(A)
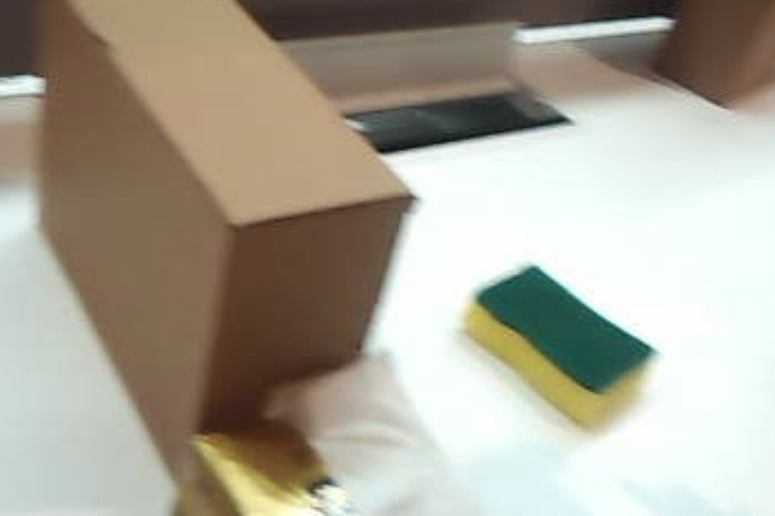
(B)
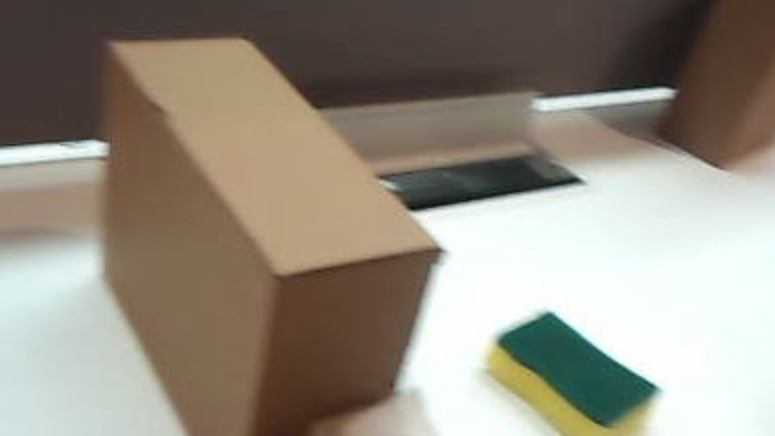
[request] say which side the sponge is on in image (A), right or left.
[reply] right
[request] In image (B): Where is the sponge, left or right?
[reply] right
